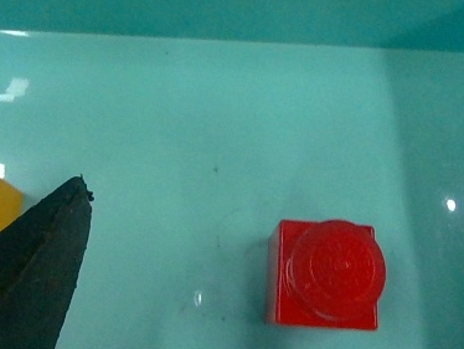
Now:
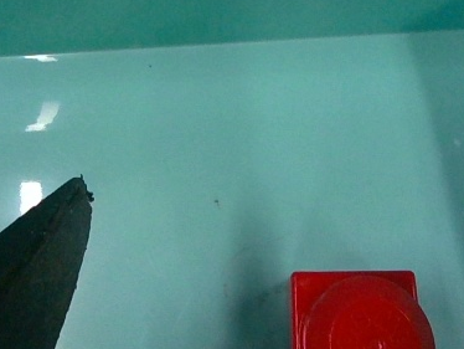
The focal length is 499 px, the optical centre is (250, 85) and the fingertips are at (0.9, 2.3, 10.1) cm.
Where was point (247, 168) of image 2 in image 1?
[242, 145]
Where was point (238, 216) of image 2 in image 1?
[232, 183]
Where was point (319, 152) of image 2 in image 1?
[303, 137]
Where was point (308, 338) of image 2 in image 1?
[293, 262]
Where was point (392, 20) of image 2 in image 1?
[371, 37]
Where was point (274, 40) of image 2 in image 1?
[272, 43]
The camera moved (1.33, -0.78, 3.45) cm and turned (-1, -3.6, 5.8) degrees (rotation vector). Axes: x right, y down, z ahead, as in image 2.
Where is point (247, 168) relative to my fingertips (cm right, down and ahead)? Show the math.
Match in image 1: (242, 145)
Lens distortion: small
Without the rotation = (242, 145) rotated by (1, 3.6, -5.8) degrees = (279, 135)
Parallax in y = 135 - 168 = -33 px
Pixels from centre = 135 - 85 = 50 px
Depth = (focal length × move down - pixels from centre × move ahead) / parallax = (499 × (-0.78) - 50 × 3.45) / (-33) = (-389.22 - 172.5) / (-33) = -561.72 / (-33) = 17.0 cm
Right of the camera = (x - centre x) × depth / focal length = (247 - 250) × 17.0 / 499 = -0.1 cm
Down from the camera = (y - centre y) × depth / focal length = (168 - 85) × 17.0 / 499 = 2.8 cm
Offset = (right, down, depth) - fingertips = (-0.1, 2.8, 17.0) - (0.9, 2.3, 10.1) = (-1.0, 0.5, 6.9) cm
Would the fingertips close on that exact spot? no
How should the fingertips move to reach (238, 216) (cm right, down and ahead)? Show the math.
Match in image 1: (232, 183)
Lens distortion: small
Without the rotation = (232, 183) rotated by (1, 3.6, -5.8) degrees = (273, 174)
Parallax in y = 174 - 216 = -42 px
Pixels from centre = 174 - 85 = 89 px
Depth = (focal length × move down - pixels from centre × move ahead) / parallax = (499 × (-0.78) - 89 × 3.45) / (-42) = (-389.22 - 307.05) / (-42) = -696.27 / (-42) = 16.6 cm
Right of the camera = (x - centre x) × depth / focal length = (238 - 250) × 16.6 / 499 = -0.4 cm
Down from the camera = (y - centre y) × depth / focal length = (216 - 85) × 16.6 / 499 = 4.4 cm
Offset = (right, down, depth) - fingertips = (-0.4, 4.4, 16.6) - (0.9, 2.3, 10.1) = (-1.3, 2.1, 6.5) cm
Would the fingertips close on that exact spot? no
